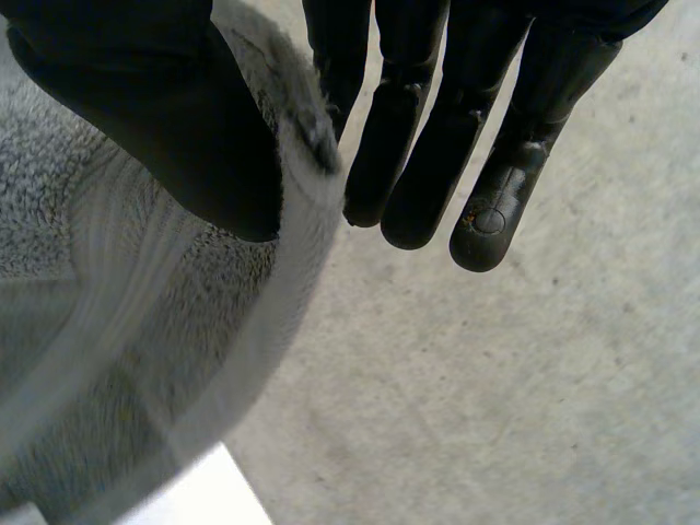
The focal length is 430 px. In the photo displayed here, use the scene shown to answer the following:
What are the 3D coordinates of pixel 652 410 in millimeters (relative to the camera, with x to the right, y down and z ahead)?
(443, 220, 617)

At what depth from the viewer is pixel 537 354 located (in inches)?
25.69

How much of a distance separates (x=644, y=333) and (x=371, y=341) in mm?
405

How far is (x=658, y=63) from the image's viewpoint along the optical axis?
2.136 feet

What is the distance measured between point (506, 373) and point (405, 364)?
155 millimetres

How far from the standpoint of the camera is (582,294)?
0.647 metres

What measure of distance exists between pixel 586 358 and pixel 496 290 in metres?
0.163

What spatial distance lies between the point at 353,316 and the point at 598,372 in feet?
1.238

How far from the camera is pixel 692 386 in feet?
1.999

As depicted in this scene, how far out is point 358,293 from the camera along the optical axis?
2.334ft

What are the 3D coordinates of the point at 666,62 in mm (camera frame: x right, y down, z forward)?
(487, -298, 649)

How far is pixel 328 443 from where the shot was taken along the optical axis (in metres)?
0.700

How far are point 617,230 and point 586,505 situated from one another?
0.409 metres

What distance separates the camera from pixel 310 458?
2.309 feet

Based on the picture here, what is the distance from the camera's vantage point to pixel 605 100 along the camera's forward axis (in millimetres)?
662

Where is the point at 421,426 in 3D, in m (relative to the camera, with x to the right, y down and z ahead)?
(0.119, 0.263, 0.676)

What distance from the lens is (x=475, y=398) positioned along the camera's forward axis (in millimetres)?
665

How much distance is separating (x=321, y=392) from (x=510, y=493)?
325 millimetres
